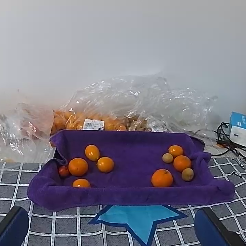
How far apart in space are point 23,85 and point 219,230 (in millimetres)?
655

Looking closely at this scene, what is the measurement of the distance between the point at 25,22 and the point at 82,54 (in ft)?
0.661

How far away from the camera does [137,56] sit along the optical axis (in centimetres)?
61.5

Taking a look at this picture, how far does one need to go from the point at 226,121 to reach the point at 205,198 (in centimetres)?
47.4

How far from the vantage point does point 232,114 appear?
67.6cm

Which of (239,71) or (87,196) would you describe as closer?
(87,196)

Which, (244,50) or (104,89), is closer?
(104,89)

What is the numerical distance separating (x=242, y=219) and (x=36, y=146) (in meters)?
0.475

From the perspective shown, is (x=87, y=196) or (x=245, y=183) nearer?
(x=87, y=196)

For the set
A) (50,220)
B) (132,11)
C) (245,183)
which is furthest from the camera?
(132,11)

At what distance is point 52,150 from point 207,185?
13.11 inches

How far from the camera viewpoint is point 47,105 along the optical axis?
2.098 feet

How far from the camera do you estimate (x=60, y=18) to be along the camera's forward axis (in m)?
0.537

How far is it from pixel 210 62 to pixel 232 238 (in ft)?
2.215

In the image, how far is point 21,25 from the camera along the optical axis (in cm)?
52.4

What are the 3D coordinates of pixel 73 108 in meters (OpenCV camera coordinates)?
(-0.139, -0.041, 0.586)

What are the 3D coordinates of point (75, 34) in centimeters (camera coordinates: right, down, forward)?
(-13.4, -26.1, 56.4)

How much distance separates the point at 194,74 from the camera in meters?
0.660

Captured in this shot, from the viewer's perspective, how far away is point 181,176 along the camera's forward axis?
42.6 cm

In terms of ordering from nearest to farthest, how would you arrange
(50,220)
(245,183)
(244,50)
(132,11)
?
(50,220) → (245,183) → (132,11) → (244,50)

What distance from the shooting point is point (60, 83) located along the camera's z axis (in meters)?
0.618

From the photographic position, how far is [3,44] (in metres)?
0.537

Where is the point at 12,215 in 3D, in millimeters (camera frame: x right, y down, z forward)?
(-55, 45, 86)
